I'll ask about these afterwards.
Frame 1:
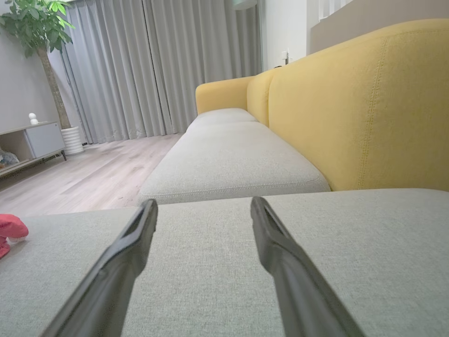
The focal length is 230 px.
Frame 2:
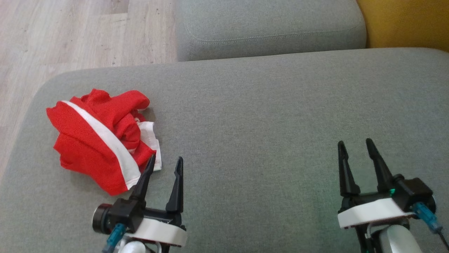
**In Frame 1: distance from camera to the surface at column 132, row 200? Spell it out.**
Five feet.

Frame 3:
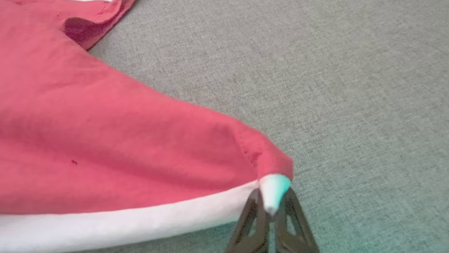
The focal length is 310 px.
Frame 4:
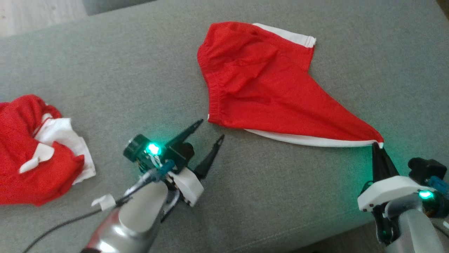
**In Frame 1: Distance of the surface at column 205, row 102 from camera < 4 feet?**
No.

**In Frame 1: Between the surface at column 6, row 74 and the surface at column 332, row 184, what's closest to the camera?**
The surface at column 332, row 184.

